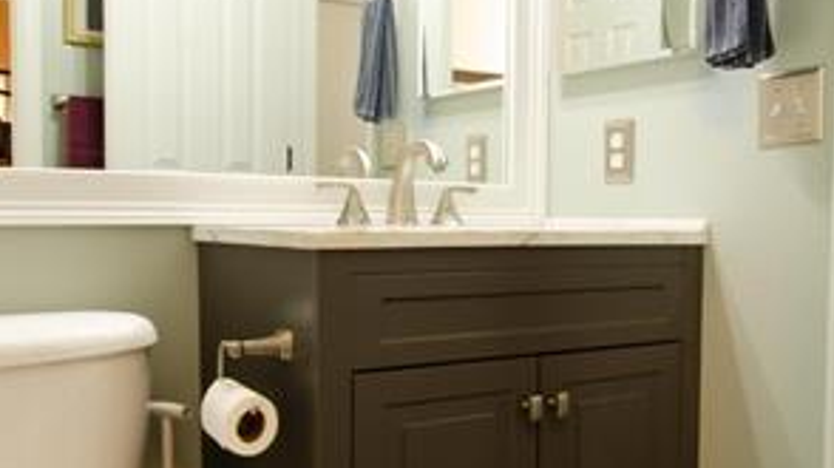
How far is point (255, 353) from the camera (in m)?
1.294
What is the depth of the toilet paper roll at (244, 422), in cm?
122.4
